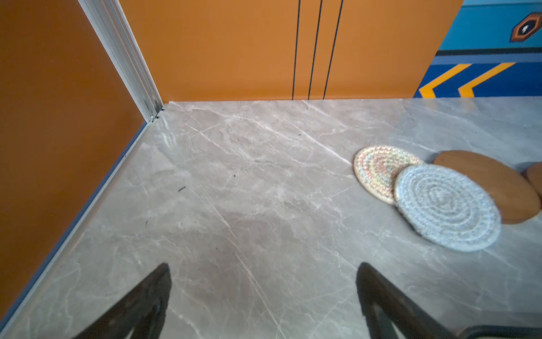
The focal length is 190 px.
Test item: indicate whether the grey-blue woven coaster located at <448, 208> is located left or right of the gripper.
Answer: right
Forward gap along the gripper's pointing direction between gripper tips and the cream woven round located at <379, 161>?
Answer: approximately 196 mm
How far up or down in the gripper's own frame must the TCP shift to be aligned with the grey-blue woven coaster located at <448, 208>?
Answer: down: 57 mm
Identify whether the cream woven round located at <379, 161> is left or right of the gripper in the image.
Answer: right
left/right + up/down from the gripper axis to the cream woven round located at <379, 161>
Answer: right: 177 mm; down: 35 mm
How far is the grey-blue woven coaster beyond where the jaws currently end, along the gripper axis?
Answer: approximately 118 mm
